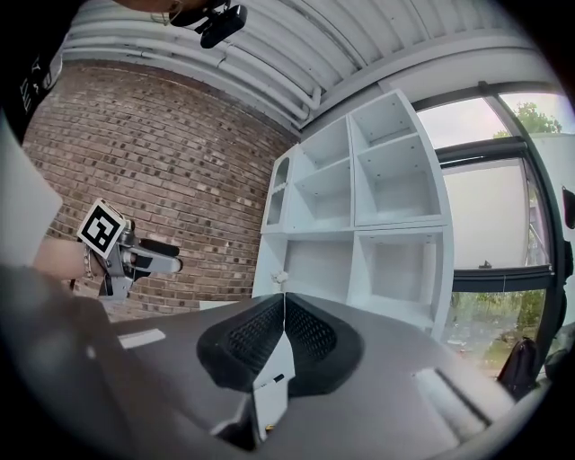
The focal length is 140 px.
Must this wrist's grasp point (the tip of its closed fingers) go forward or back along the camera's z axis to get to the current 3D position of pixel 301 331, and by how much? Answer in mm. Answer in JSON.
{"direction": "back", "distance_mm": 25}

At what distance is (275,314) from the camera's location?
0.307 feet

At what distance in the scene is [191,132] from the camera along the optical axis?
2.567 ft

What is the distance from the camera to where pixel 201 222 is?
0.851 metres

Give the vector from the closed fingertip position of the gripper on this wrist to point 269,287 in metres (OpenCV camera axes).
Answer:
(-0.127, 0.410, 0.874)

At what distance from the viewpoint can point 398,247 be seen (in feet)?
1.779

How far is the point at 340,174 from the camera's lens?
2.114ft

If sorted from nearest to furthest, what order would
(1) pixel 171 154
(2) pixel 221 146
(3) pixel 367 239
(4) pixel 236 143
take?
1. (3) pixel 367 239
2. (1) pixel 171 154
3. (2) pixel 221 146
4. (4) pixel 236 143

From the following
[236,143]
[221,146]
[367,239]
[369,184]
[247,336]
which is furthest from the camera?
[236,143]

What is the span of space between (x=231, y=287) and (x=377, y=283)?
969 millimetres

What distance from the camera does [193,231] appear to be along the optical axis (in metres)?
0.813

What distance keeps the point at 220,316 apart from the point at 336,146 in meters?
1.019

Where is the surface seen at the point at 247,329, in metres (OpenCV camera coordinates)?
(-0.022, 0.059, 0.066)

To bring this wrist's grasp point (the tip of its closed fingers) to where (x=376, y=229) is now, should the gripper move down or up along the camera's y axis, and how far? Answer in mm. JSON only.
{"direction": "up", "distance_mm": 47}

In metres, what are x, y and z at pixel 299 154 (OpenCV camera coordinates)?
(0.092, -0.509, 0.878)

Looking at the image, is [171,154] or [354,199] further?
[171,154]

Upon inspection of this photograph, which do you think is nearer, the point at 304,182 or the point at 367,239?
the point at 367,239

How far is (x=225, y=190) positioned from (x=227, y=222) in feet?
0.796

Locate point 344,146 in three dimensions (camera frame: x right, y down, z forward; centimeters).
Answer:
(38.6, -53.8, 78.2)

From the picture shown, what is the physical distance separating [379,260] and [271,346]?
0.695 metres

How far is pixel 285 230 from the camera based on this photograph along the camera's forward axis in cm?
76.2

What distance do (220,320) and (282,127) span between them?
1771mm

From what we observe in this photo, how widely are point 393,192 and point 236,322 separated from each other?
2.513 feet

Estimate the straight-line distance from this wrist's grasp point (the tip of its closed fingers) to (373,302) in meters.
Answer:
0.597

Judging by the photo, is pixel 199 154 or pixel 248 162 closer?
pixel 199 154

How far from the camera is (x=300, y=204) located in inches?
33.30

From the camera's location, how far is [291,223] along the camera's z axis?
0.793 metres
